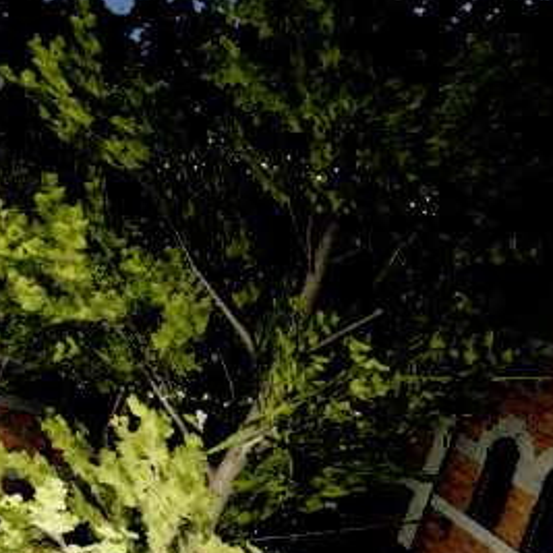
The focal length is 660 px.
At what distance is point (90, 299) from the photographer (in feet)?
18.5

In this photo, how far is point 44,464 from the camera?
6673 mm

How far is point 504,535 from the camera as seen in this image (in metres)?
8.06

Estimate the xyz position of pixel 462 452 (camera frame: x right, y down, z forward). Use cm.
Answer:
(266, 244, 907)

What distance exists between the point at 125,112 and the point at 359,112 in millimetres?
2949

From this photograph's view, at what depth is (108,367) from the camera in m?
6.31

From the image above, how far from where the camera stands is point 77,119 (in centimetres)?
504

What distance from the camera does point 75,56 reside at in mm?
5116

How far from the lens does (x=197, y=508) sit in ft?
17.8

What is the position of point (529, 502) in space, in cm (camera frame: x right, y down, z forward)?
(315, 277, 790)

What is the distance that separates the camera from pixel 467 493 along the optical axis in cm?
879

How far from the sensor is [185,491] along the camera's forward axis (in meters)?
5.45

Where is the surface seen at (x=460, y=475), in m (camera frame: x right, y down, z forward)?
(2.60, 2.73, 8.99)

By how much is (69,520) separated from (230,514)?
2976 mm

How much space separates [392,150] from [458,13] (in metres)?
1.12

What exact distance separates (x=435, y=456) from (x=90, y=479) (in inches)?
194
